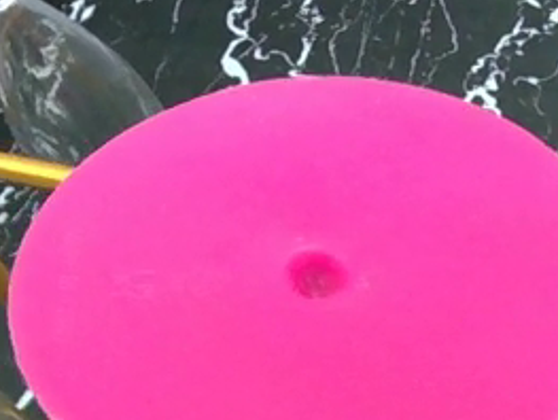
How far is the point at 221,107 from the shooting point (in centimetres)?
12.0

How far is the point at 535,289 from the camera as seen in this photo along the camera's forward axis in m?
0.095

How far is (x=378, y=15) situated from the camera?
591 mm

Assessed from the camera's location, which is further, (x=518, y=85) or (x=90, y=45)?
(x=518, y=85)

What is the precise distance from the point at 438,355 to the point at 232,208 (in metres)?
0.032

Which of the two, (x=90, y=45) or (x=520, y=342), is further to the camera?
(x=90, y=45)

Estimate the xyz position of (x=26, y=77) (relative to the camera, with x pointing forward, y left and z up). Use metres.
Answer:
(0.288, 0.082, 0.043)

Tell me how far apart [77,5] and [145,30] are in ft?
0.203

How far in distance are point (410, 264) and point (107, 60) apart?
0.233 meters

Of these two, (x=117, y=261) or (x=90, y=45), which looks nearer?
(x=117, y=261)

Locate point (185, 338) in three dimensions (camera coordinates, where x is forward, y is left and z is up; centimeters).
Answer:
(9.5, 1.0, -1.5)

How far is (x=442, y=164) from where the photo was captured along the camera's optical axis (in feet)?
0.360

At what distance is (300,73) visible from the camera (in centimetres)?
57.4

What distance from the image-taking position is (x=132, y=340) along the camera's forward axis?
0.095 metres

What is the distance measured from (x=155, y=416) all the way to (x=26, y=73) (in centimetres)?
22.0

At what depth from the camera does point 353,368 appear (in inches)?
3.60

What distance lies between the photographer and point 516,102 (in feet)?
1.749
